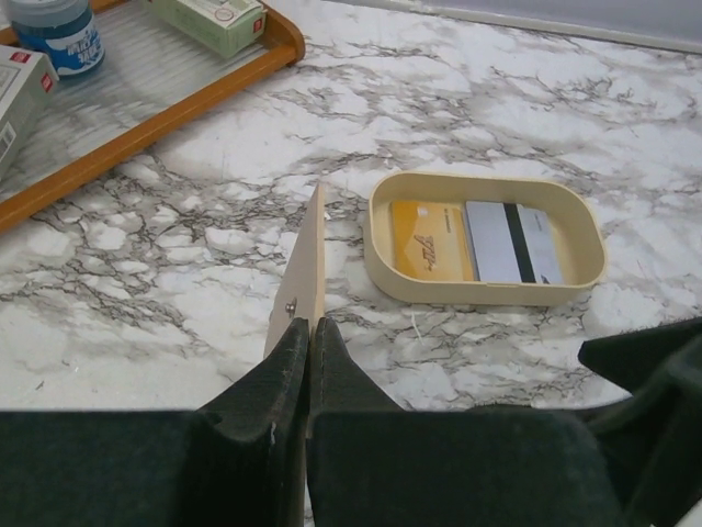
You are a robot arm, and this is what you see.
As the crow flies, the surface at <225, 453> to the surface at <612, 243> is 47.4 cm.
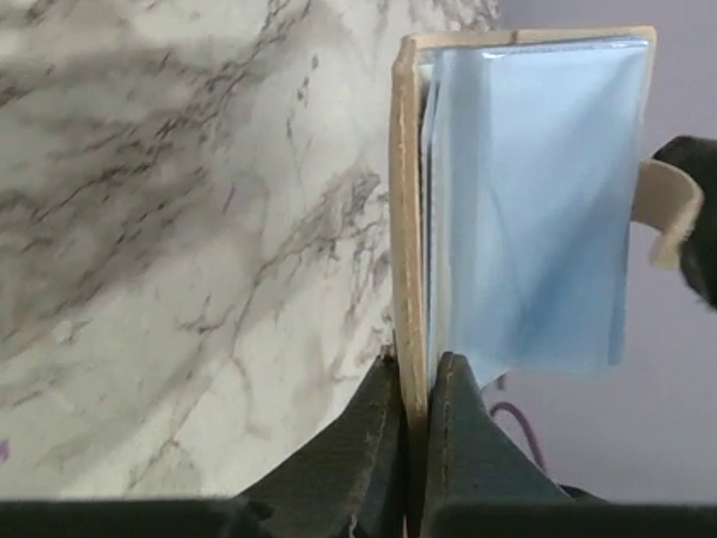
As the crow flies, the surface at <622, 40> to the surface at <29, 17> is 14.4 cm.
